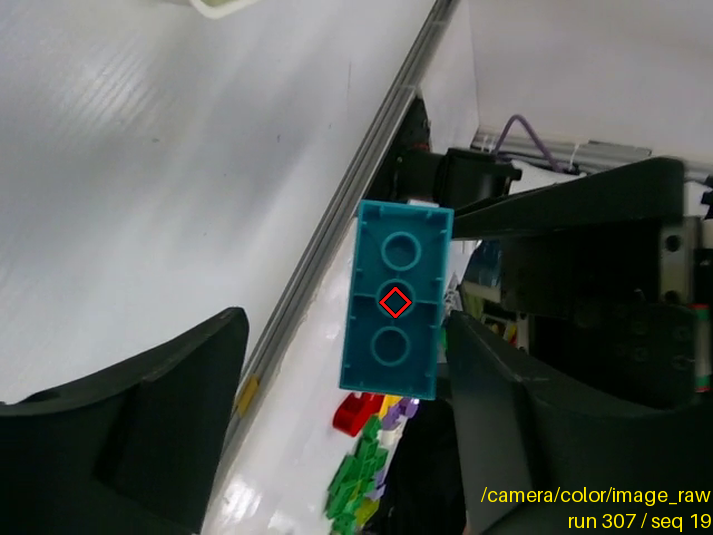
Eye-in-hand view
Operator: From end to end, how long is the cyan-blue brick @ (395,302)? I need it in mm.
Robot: Approx. 65 mm
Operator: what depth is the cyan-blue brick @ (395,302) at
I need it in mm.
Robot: Approx. 151 mm
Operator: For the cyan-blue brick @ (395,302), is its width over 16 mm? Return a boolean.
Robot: True
